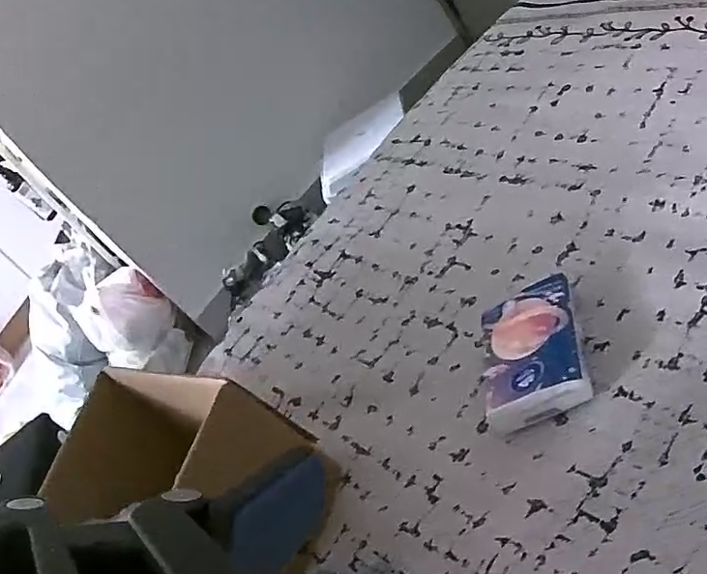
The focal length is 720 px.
Query: How far off is pixel (376, 5) from whoever took this picture, in m?
Result: roughly 1.514 m
Query: Estimate how far pixel (298, 126) lies from pixel (142, 287) in the physical scene. [m]
Result: roughly 0.466 m
Query: Which is the more distant of pixel (298, 126) and pixel (268, 392)?
Result: pixel (298, 126)
Query: Is it the case that pixel (334, 457) is closer to the camera than pixel (174, 439)?
Result: yep
Query: between pixel (629, 323) and pixel (142, 287) which is further from camera
Result: pixel (142, 287)
